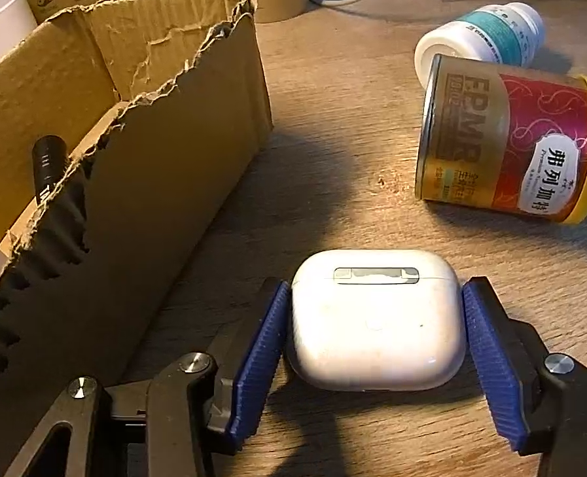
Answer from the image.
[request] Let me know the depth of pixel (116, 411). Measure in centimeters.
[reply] 7.9 cm
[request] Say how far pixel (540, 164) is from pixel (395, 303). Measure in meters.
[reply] 0.061 m
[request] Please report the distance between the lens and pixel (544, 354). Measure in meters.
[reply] 0.075 m
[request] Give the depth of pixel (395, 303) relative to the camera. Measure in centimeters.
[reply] 10.8 cm
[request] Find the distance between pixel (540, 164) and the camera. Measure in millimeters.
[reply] 104 mm
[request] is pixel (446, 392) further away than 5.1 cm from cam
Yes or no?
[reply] yes
